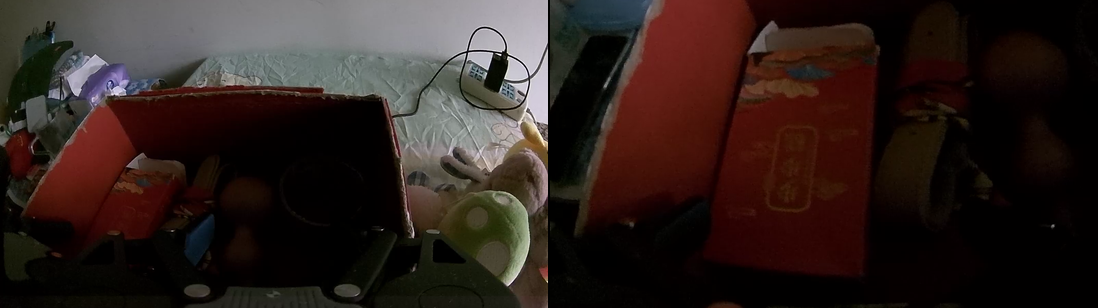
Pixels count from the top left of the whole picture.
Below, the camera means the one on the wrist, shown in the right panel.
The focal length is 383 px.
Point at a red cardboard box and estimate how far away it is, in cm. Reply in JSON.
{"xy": [704, 84], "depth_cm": 18.6}
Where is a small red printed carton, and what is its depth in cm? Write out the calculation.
Pixel: (799, 146)
Edge pixels: (725, 143), (871, 153)
Apparent size = √((871 - 725)² + (153 - 143)²) = 146 px
Physical size ≈ 8.0 cm
Distance = focal length · physical size / apparent size = 383 · 8.0 / 146 = 21.0 cm
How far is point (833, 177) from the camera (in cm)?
18.6
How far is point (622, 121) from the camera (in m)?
0.123
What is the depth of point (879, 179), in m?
0.188
